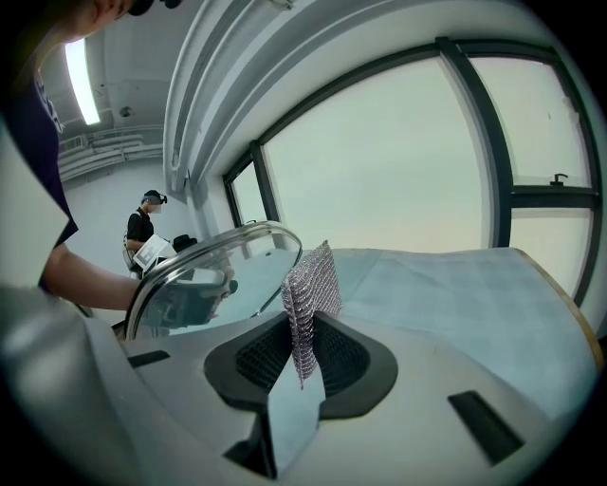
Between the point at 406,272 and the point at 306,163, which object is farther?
the point at 306,163

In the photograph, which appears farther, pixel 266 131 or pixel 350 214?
pixel 266 131

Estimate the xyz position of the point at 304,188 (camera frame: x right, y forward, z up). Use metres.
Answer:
(0.025, 1.138, 0.432)

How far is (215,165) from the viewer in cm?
150.5

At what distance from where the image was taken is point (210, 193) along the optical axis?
179.3 cm

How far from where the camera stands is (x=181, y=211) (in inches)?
89.24

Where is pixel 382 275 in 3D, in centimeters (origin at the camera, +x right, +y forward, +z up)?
(24.1, 38.9, -10.4)

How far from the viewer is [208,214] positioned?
206.4 cm

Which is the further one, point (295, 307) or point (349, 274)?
point (349, 274)

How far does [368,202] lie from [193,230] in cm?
300.7

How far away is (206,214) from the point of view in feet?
7.094

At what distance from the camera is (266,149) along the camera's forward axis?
1282 mm

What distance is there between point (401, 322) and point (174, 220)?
3.302m

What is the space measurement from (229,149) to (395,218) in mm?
1620

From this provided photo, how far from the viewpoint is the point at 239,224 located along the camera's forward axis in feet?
6.769

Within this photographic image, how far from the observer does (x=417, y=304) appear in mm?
241

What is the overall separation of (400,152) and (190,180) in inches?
117.01
